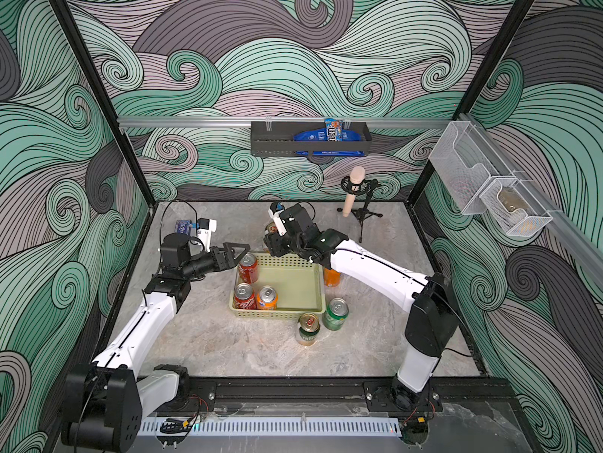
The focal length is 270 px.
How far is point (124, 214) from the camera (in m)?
1.063
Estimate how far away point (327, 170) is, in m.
1.166
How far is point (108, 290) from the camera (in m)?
0.952
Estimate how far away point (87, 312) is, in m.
0.846
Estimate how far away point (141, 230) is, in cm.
119.2
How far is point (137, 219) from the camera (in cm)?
117.1
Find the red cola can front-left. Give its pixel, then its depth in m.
(244, 293), 0.830 m
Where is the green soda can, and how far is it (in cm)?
(335, 316), 78.5 cm
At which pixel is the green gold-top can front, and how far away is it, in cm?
(309, 324), 77.0 cm
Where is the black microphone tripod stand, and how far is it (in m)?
(363, 191), 0.949 m
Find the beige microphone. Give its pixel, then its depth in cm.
(358, 173), 91.7 cm
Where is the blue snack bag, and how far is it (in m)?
(349, 135), 0.939 m
